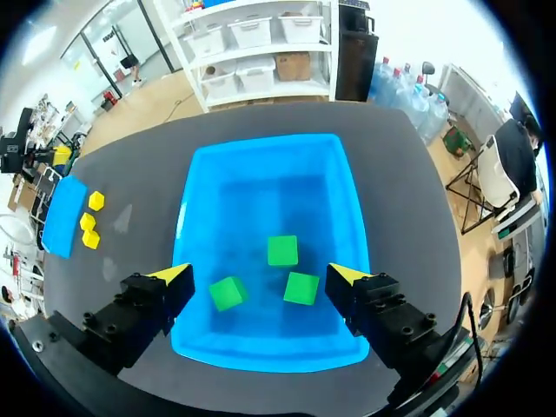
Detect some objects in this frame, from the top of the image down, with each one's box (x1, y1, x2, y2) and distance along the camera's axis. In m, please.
1. cardboard box: [275, 52, 311, 82], 1.166 m
2. large water bottle: [368, 56, 393, 100], 0.952 m
3. clear plastic bin: [236, 56, 275, 92], 1.126 m
4. clear plastic bin: [201, 62, 238, 98], 1.189 m
5. large water bottle: [375, 68, 403, 107], 1.026 m
6. blue plastic tray: [171, 134, 370, 373], 0.246 m
7. green cube: [268, 235, 298, 267], 0.176 m
8. green cube: [284, 272, 319, 306], 0.158 m
9. green cube: [209, 276, 248, 312], 0.166 m

